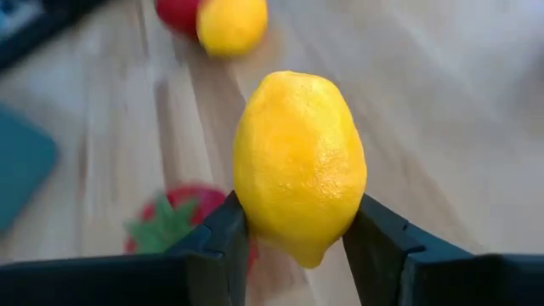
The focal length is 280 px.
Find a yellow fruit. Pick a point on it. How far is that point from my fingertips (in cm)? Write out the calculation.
Where the fingertips would meet: at (303, 200), depth ≈ 10.9 cm
Yellow fruit: at (299, 166), depth ≈ 7.8 cm
Forward = object depth - fingertip depth = 7.8 - 10.9 = -3.1 cm
Right of the fingertips ≈ -0.4 cm
Down from the fingertips ≈ -1.5 cm
Total distance = sqrt(forward^2 + right^2 + down^2) = sqrt((-3.1)^2 + (-0.4)^2 + (-1.5)^2) = 3.5 cm
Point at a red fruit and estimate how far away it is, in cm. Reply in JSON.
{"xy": [180, 24], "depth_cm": 25.1}
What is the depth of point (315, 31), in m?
0.234
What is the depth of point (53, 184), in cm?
28.0
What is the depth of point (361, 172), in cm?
8.4
